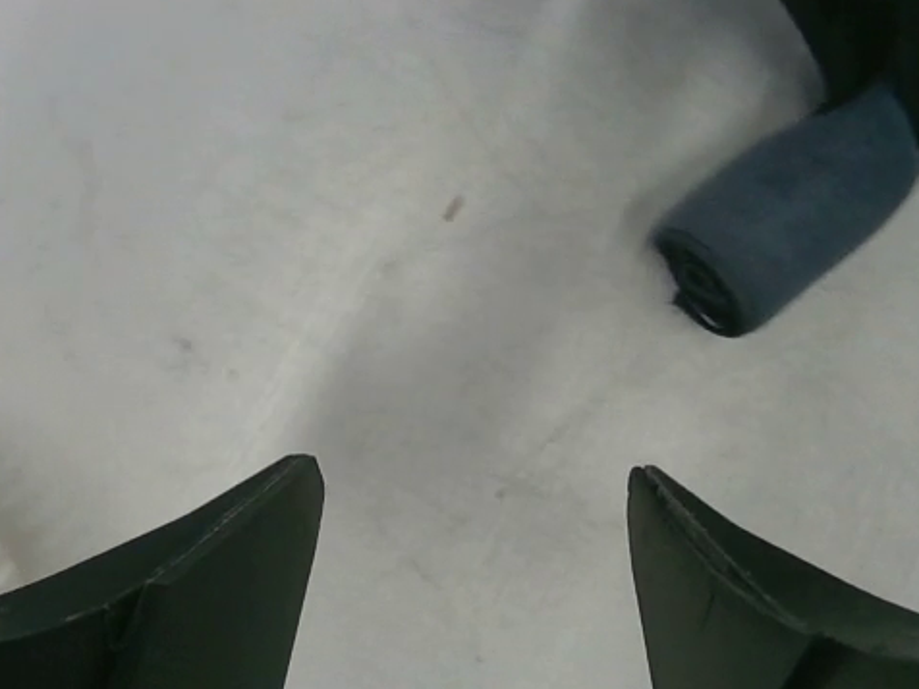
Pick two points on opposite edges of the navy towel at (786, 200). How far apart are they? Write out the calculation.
Actual size: about 5.3 cm
Endpoints: (748, 151), (835, 262)
Apparent size = sqrt((835 - 748)^2 + (262 - 151)^2) = 141 px
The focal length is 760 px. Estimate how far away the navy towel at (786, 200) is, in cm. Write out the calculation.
Depth = focal length * actual size / apparent size = 760 * 5.3 / 141 = 28.6 cm
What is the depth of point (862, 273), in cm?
34.0
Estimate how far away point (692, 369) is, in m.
0.334
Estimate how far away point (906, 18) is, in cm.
24.6
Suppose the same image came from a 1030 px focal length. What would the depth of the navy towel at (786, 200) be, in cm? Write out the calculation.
Depth = focal length * actual size / apparent size = 1030 * 5.3 / 141 = 38.7 cm
